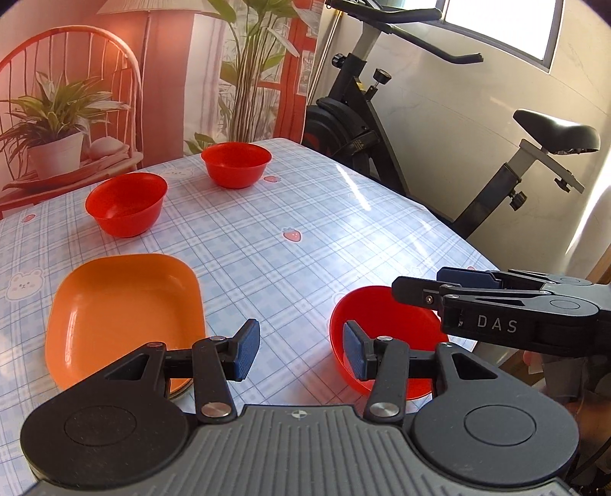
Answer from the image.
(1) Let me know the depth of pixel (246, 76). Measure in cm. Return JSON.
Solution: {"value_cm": 60.0}
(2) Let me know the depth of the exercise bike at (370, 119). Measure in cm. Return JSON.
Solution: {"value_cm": 75.4}
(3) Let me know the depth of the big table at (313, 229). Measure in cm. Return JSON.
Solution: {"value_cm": 38.3}
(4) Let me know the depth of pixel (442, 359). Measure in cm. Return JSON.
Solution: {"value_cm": 7.9}
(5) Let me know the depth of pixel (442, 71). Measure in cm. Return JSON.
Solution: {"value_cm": 72.9}
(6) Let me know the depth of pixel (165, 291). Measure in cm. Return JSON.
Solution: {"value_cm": 23.6}
